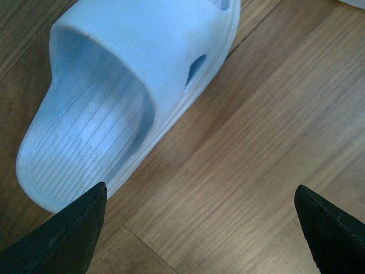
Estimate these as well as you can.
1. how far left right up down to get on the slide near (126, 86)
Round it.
left: 5 cm and up: 2 cm
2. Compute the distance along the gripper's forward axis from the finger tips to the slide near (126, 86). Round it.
10 cm
